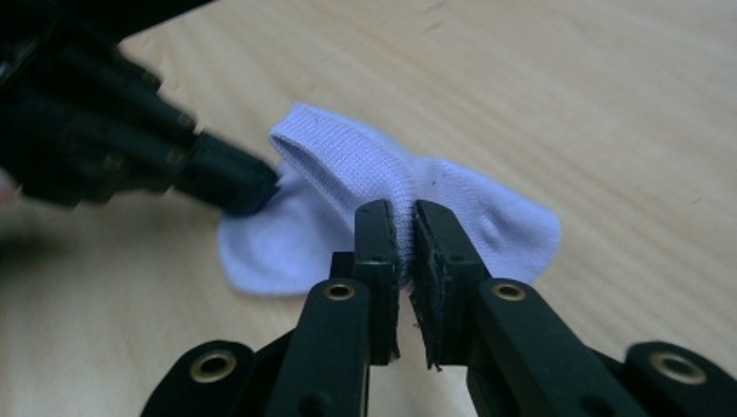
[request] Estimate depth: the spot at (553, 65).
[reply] 224 millimeters
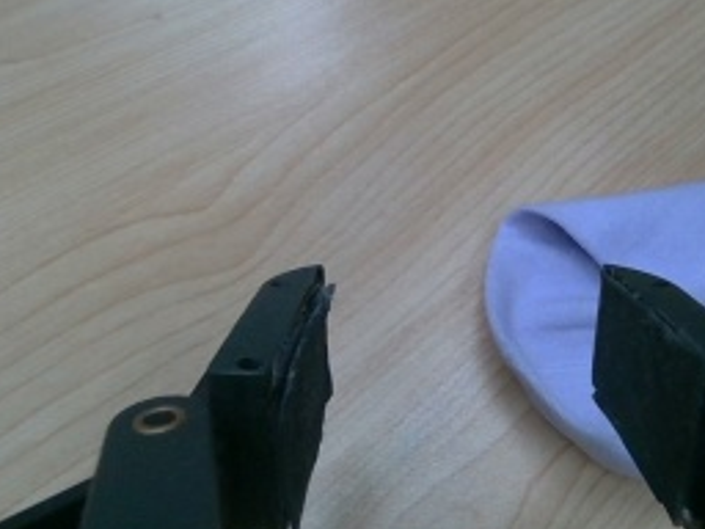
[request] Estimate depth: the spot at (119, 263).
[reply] 180 millimeters
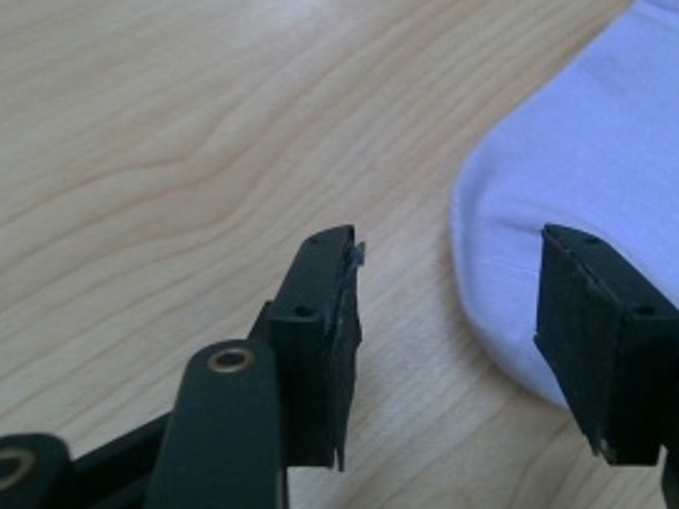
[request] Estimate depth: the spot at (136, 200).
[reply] 158 millimeters
